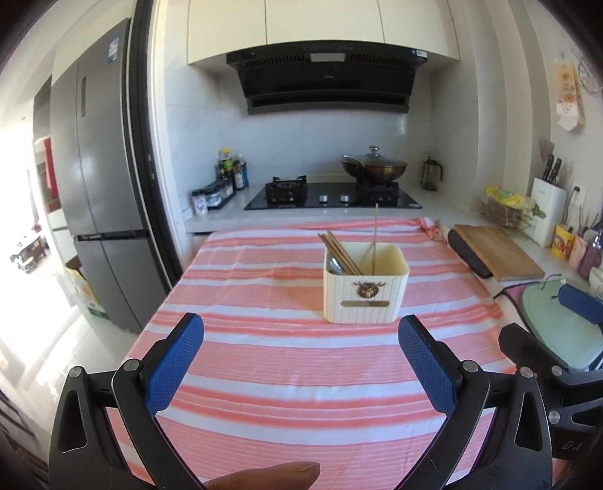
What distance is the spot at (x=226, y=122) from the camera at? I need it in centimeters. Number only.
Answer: 119.9
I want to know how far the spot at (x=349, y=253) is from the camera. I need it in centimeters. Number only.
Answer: 50.8
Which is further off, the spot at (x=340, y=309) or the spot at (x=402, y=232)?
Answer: spot at (x=402, y=232)
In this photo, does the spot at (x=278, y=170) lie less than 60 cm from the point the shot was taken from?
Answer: Nope
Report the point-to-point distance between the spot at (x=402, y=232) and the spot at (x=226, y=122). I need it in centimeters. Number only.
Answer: 114.6
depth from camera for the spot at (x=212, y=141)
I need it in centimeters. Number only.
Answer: 111.0
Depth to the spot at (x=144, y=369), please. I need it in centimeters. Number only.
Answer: 6.3
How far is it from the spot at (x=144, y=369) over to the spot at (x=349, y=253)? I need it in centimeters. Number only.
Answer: 47.8
